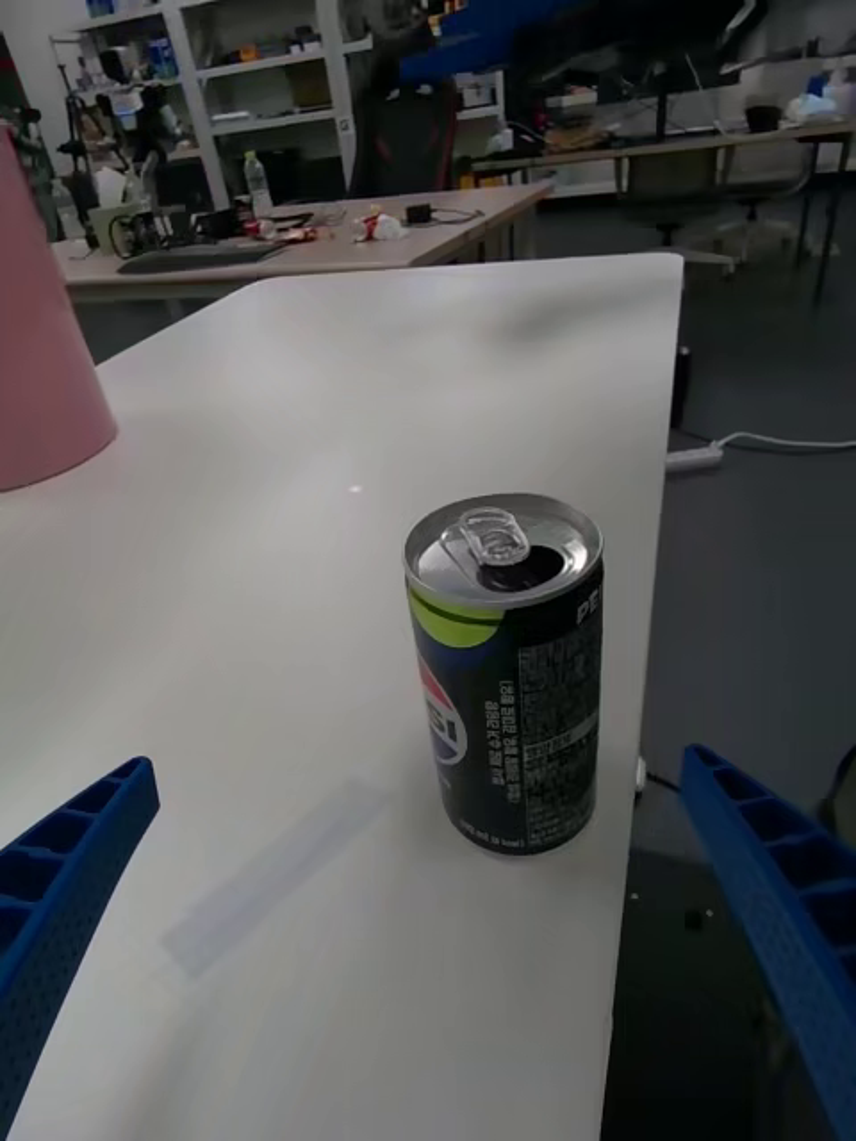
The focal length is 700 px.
1. Planning a pinch grasp on the can: how wide is it? Tell me briefly.
Looks like 5.0 cm.
2. How long does the can measure from end to end? Tell me briefly.
Estimated 11.2 cm.
3. Work out how far the can is from the camera's viewpoint. Tell me briefly.
17.9 cm from the camera.
